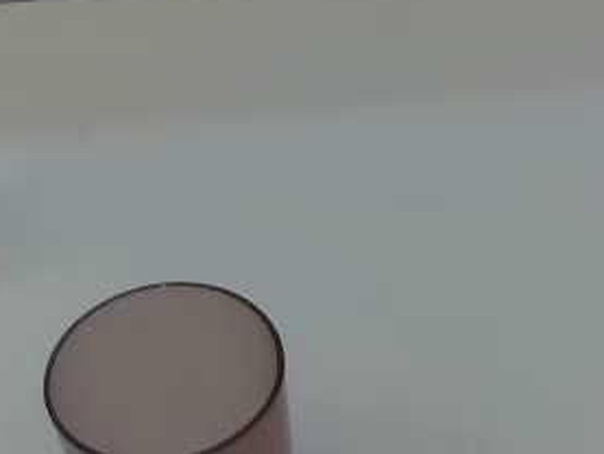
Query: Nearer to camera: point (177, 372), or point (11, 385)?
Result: Point (177, 372).
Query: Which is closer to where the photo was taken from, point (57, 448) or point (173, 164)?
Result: Point (57, 448).
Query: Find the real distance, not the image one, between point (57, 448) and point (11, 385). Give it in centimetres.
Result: 4.0 cm.
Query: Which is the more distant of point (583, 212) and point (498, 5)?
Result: Point (498, 5).
